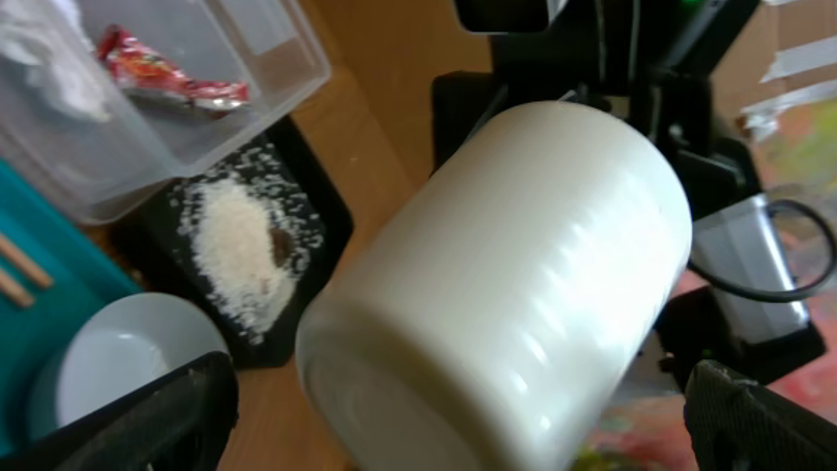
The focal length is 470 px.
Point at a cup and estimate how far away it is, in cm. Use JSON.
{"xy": [497, 268], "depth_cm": 9.9}
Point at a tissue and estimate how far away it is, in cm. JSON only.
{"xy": [41, 22], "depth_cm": 30.0}
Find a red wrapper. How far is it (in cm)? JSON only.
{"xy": [164, 73], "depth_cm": 43.1}
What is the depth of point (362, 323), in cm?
9.1
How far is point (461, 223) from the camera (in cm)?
10.5
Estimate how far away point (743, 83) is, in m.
0.972
